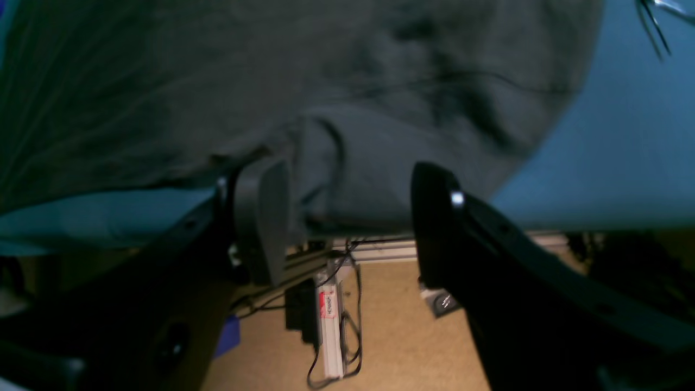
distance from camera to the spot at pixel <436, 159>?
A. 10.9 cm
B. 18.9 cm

B.

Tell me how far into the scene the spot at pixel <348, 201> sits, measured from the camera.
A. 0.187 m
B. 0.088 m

A.

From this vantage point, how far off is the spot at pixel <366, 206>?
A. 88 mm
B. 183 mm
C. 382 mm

B.

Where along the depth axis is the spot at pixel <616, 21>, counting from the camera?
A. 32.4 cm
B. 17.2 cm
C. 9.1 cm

B.

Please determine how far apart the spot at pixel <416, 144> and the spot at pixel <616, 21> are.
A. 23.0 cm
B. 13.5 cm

B.

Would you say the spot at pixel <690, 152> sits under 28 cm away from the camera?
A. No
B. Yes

B.

